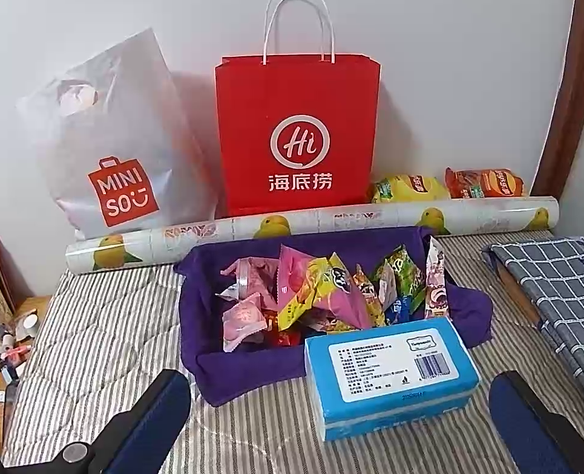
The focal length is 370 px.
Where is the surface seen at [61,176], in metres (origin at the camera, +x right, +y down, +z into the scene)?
(-0.345, -0.095, 0.472)

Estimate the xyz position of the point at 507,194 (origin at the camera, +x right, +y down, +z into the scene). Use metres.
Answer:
(0.422, -0.093, 0.646)

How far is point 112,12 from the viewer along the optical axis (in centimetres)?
46.1

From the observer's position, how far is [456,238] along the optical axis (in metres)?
0.594

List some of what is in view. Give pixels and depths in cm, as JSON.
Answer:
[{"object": "red paper bag", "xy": [299, 134], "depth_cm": 51.4}, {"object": "blue tissue pack", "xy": [390, 376], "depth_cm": 30.8}, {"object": "purple fabric basket", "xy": [250, 382], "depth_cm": 36.3}, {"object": "white Miniso bag", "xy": [117, 152], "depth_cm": 45.8}, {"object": "folded checked cloth", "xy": [583, 315], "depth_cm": 38.9}]

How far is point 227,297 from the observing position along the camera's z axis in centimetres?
43.9

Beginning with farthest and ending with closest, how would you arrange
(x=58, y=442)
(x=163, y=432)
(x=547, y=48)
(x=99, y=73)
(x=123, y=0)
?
(x=547, y=48), (x=123, y=0), (x=99, y=73), (x=58, y=442), (x=163, y=432)

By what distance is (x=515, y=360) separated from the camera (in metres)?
0.372

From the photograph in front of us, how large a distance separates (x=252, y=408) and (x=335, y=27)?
55.3cm

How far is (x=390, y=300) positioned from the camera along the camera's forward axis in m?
0.421

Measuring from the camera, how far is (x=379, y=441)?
31.1 cm

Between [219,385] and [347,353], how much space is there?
136mm

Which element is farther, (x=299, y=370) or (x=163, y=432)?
(x=299, y=370)

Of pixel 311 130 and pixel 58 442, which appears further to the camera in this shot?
pixel 311 130

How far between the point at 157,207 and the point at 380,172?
413mm

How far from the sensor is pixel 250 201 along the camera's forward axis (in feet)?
1.884

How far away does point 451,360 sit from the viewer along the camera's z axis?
12.53 inches

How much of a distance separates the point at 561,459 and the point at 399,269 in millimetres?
400
